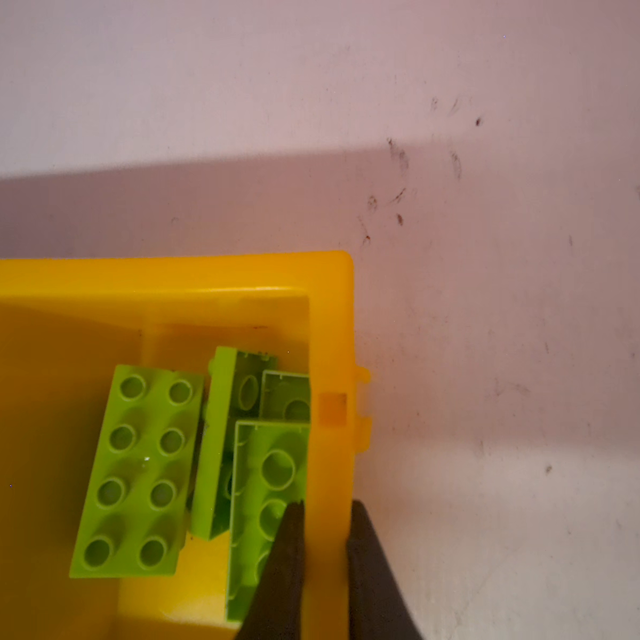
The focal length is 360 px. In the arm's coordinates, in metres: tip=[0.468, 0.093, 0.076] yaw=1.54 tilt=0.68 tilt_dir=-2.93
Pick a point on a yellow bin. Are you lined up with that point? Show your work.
Yellow bin: at (136, 273)
Where the gripper would land if lowered vertically: (319, 522)
Gap right in the image ~ -0.049 m
Gap up in the image ~ 0.063 m
Image right, in the arm's axes = (cos(yaw), sin(yaw)) = (cos(1.54), sin(1.54)) = (0.031, 1.000)
Image up, in the arm's axes = (-sin(yaw), cos(yaw)) = (-1.000, 0.031)
Move = gap right * image right + gap up * image up = -0.049 * (0.031, 1.000) + 0.063 * (-1.000, 0.031) = (-0.065, -0.047) m
Target = tip + move = (0.468, 0.093) + (-0.065, -0.047) = (0.403, 0.046) m
Distance to move = sqrt((-0.065)**2 + (-0.047)**2) = 0.080 m
Lined up (within 0.02 m)? 0.080 >= 0.02, so no
